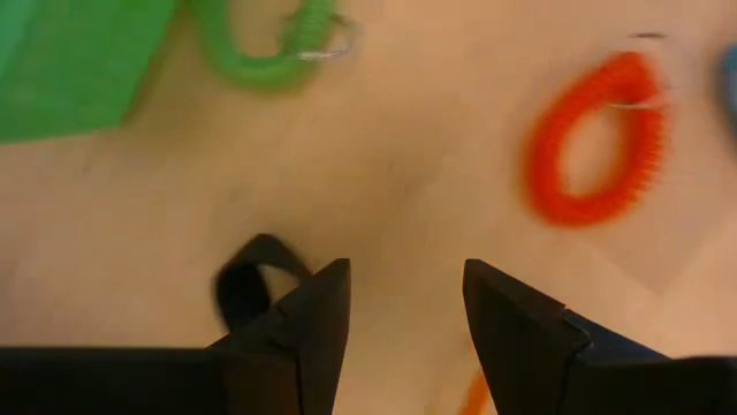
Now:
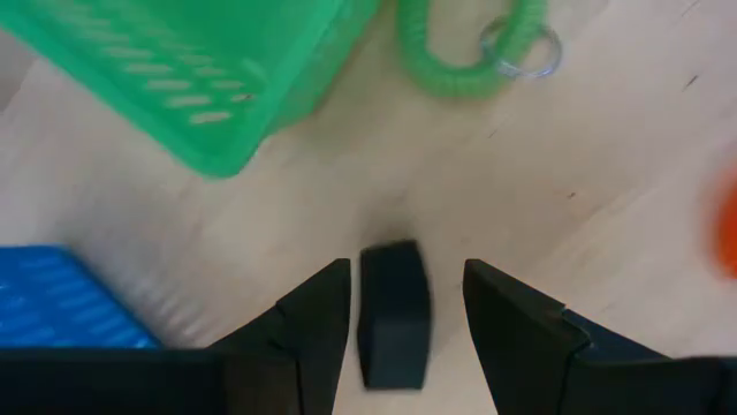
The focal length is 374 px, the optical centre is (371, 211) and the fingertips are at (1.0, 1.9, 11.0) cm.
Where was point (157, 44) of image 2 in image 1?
out of view
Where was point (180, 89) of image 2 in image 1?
out of view
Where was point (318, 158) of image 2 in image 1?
[145, 163]
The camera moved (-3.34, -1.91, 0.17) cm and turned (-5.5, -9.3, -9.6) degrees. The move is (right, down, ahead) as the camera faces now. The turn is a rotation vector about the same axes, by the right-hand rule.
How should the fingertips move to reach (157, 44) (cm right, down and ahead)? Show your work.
Same point in image 1: out of view, so can't triangulate
Depth ≈ 11.2 cm
Right of the camera = (x − centre x) × depth / focal length = (157 − 371) × 11.2 / 374 = -6.4 cm
Down from the camera = (y − centre y) × depth / focal length = (44 − 211) × 11.2 / 374 = -5.0 cm
From the fingertips = (right, down, depth) − fingertips = (-6.4, -5.0, 11.2) − (1.0, 1.9, 11.0) = (-7.4, -6.9, 0.2) cm
If I closed now, would that point be between the fingertips? no
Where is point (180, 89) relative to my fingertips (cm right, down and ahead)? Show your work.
Same point in image 1: out of view, so can't triangulate
Depth ≈ 9.9 cm
Right of the camera = (x − centre x) × depth / focal length = (180 − 371) × 9.9 / 374 = -5.1 cm
Down from the camera = (y − centre y) × depth / focal length = (89 − 211) × 9.9 / 374 = -3.2 cm
From the fingertips = (right, down, depth) − fingertips = (-5.1, -3.2, 9.9) − (1.0, 1.9, 11.0) = (-6.1, -5.1, -1.1) cm
If I closed now, would that point be between the fingertips? no
